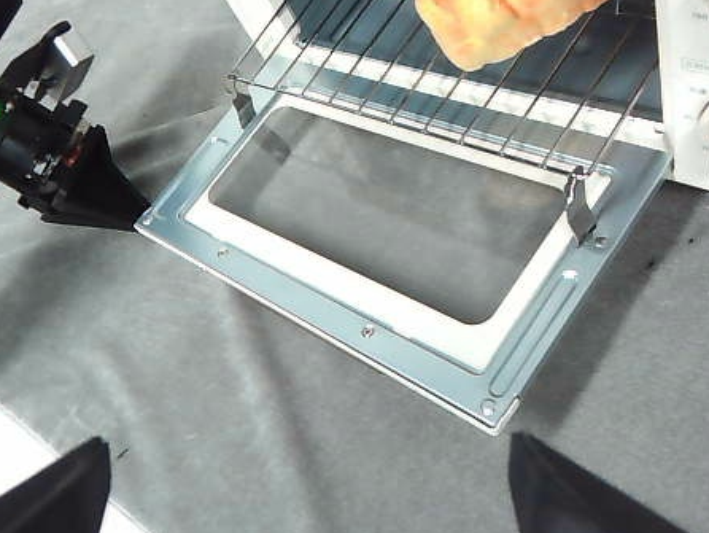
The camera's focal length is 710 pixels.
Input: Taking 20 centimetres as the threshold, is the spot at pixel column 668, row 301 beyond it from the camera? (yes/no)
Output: Yes
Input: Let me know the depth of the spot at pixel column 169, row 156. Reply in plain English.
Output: The range from the camera to the spot at pixel column 169, row 156 is 58.3 centimetres.
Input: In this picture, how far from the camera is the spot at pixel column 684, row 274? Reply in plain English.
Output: From the lens, the spot at pixel column 684, row 274 is about 37.3 centimetres away.
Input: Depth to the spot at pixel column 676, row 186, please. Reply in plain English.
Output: Along the camera's viewing axis, the spot at pixel column 676, row 186 is 40.1 centimetres out.
